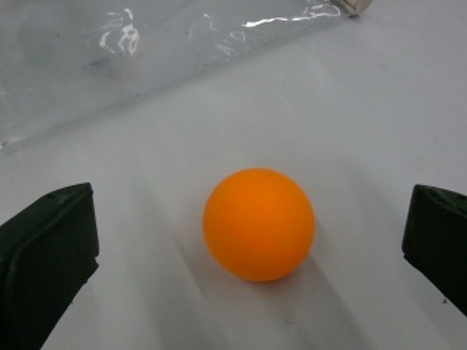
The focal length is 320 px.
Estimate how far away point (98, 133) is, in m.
0.15
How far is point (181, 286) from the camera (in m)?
0.12
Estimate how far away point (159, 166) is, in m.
0.14
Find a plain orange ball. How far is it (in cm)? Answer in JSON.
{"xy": [260, 223], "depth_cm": 9.7}
